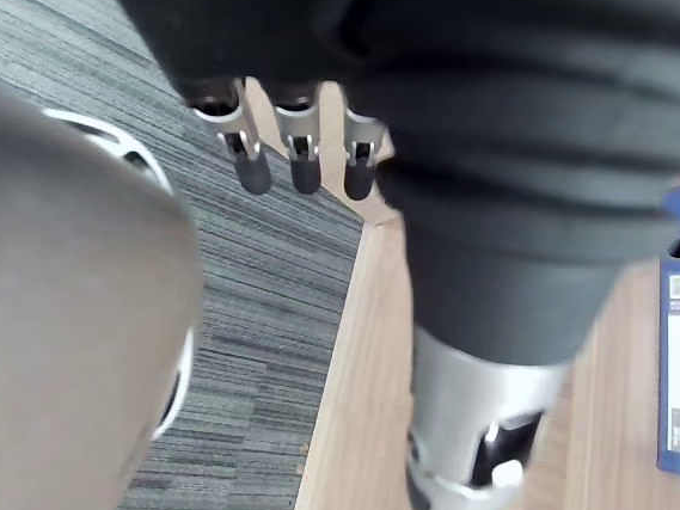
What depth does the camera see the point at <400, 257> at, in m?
It's about 0.689 m away.

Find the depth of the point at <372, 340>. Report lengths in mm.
I'd estimate 638 mm.

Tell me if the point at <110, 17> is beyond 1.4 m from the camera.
No.

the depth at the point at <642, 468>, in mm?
316 mm.

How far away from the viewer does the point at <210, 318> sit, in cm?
About 58.5 cm.

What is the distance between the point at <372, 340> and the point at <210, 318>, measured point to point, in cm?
Looks like 27.3 cm.

